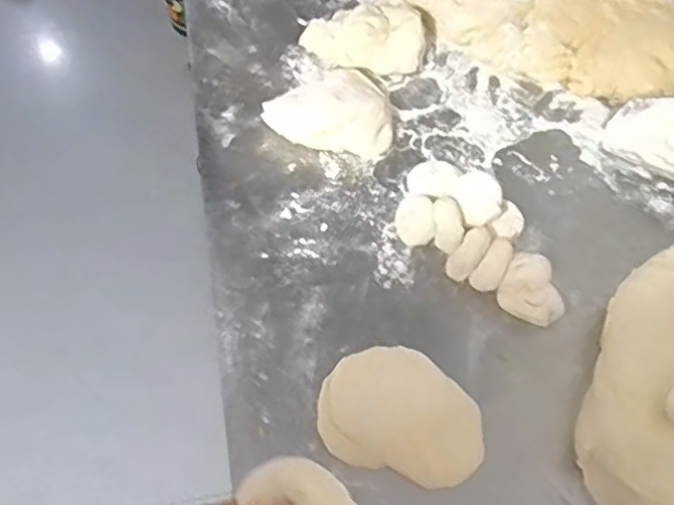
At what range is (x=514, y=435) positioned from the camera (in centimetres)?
66.1

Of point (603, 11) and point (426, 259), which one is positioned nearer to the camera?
point (426, 259)

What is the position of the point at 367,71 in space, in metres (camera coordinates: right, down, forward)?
(0.044, -0.259, 0.935)

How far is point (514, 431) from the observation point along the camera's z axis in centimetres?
66.4

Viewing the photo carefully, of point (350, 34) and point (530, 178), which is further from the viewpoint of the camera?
point (350, 34)

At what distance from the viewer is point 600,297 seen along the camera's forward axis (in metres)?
0.70

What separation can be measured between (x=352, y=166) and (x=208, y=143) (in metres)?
0.19

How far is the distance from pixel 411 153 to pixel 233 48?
1.060 feet

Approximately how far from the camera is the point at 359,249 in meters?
0.78

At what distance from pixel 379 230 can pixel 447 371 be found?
19.4cm

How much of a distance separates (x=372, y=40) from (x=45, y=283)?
1.55m

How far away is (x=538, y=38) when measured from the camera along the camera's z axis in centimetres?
93.0

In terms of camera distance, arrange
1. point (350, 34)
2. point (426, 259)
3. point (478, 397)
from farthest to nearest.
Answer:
point (350, 34) > point (426, 259) > point (478, 397)

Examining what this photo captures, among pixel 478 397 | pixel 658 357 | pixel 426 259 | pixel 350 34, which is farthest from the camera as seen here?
pixel 350 34

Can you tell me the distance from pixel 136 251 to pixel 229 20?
130.0 centimetres

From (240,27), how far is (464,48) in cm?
34.0

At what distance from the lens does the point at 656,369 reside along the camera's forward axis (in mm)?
600

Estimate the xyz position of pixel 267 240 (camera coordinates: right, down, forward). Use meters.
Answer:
(-0.084, -0.014, 0.784)

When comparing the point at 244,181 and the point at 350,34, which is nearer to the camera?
the point at 244,181

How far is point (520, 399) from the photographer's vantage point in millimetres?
678

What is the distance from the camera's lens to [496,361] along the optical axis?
69.7 cm

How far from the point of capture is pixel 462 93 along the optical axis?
931 mm

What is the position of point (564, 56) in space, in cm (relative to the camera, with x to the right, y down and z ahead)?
(32.3, -27.7, 92.5)
